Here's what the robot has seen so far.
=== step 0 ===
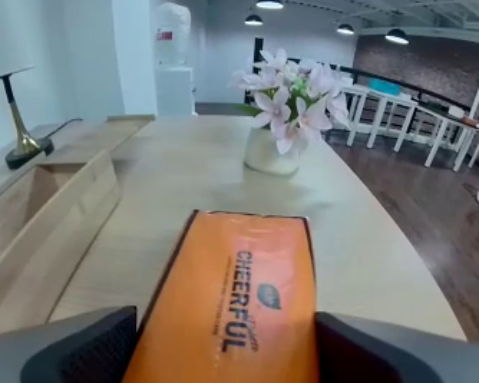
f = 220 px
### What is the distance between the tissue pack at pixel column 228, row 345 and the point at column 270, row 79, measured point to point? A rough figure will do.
approximately 32 cm

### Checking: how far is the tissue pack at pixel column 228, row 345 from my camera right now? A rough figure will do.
approximately 8 cm

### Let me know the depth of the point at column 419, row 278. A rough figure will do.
approximately 21 cm

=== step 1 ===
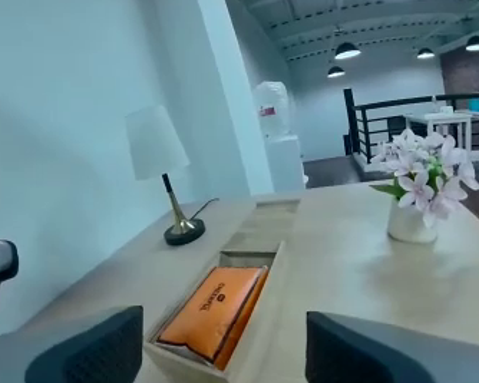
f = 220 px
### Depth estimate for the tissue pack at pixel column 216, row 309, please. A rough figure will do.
approximately 22 cm

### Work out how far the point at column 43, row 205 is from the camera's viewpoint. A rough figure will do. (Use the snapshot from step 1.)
approximately 46 cm

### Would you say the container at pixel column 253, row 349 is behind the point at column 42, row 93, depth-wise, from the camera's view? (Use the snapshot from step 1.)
no

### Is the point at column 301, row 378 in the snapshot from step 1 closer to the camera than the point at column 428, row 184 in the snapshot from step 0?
yes

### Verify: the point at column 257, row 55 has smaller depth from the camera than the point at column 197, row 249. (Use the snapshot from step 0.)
no

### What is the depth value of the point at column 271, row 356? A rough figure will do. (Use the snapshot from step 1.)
approximately 23 cm

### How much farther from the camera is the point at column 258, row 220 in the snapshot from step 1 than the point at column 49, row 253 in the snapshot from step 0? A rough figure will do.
31 cm

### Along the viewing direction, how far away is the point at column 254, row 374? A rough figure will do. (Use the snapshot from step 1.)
approximately 20 cm

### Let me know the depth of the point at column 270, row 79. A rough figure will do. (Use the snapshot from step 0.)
approximately 30 cm

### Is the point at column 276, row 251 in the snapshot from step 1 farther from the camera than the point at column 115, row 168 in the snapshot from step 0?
no

